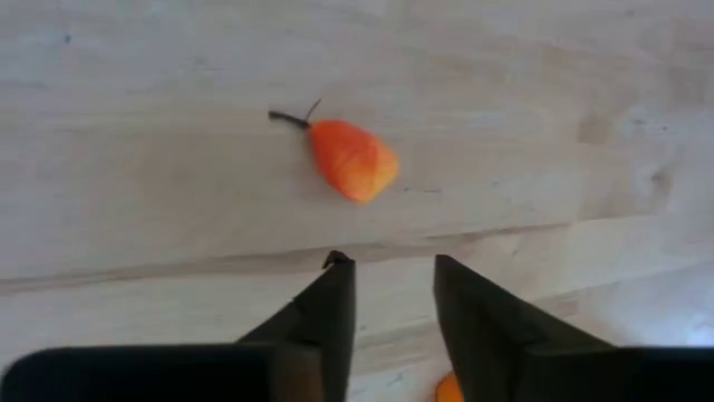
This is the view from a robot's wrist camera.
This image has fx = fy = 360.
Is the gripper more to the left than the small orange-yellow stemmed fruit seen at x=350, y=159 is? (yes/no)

no

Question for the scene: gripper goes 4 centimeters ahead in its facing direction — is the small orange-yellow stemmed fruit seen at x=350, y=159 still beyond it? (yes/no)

no

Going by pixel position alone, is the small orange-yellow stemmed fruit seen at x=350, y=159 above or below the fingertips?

above

